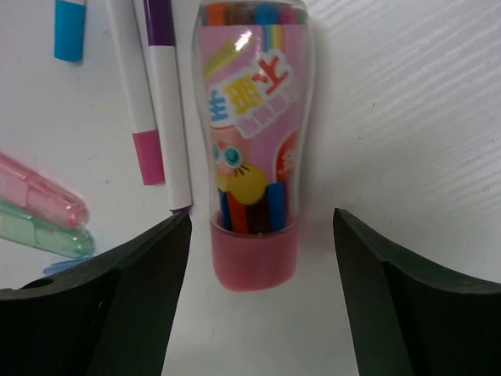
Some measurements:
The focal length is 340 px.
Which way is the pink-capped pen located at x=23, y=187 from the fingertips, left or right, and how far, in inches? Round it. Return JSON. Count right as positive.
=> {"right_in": -6}
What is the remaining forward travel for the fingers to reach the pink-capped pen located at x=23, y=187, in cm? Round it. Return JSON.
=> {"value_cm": 5}
